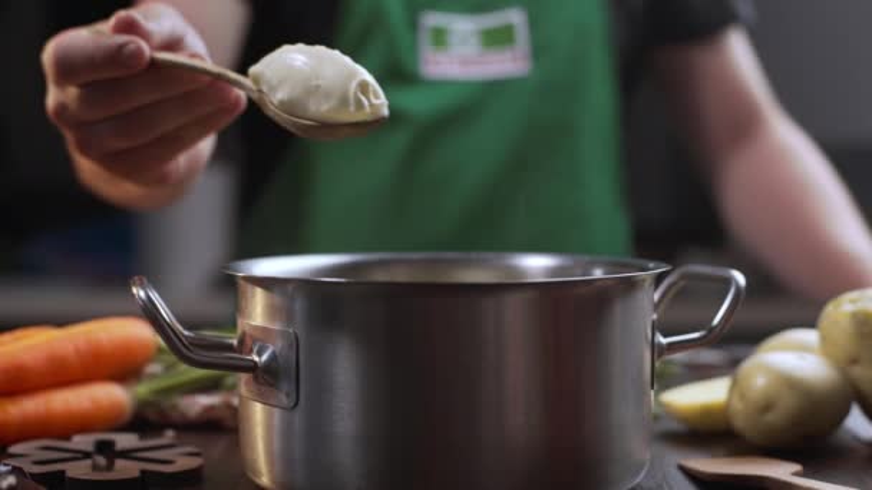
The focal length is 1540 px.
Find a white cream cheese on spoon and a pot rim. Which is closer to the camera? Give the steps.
White cream cheese on spoon: pixel (319, 85), depth ≈ 71.2 cm
Pot rim: pixel (521, 261), depth ≈ 80.0 cm
Compare the depths: 71.2 < 80.0
Closer to the camera: white cream cheese on spoon
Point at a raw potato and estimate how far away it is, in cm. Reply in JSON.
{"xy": [788, 399], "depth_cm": 74.7}
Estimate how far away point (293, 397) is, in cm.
65.3
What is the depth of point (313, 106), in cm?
71.5
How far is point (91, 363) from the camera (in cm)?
79.6
